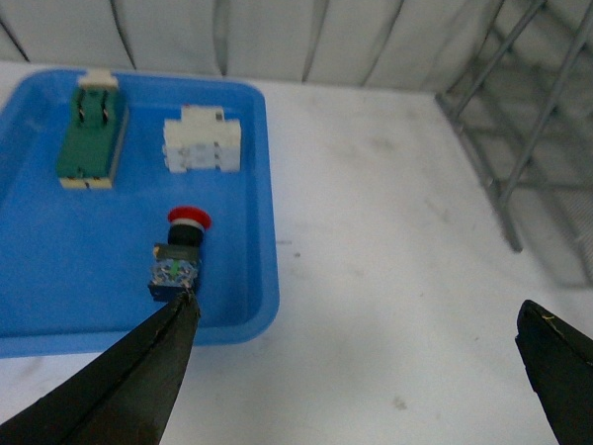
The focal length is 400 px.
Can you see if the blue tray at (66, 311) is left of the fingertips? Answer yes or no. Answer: Yes
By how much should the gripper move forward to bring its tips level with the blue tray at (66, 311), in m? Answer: 0.148 meters
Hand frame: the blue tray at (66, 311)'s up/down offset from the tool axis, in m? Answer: 0.148 meters down
